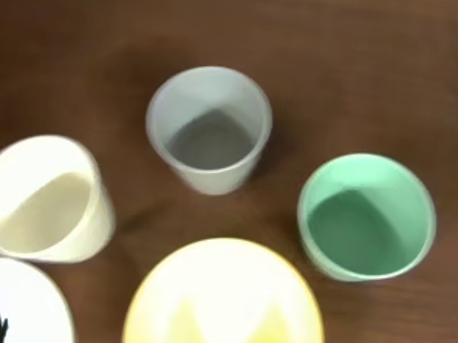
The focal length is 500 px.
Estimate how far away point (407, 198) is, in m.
0.320
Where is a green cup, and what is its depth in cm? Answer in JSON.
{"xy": [364, 201], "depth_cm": 37.1}
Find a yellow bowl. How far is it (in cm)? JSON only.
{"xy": [223, 320], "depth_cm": 35.1}
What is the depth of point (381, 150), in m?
0.407
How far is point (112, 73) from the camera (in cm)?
44.5
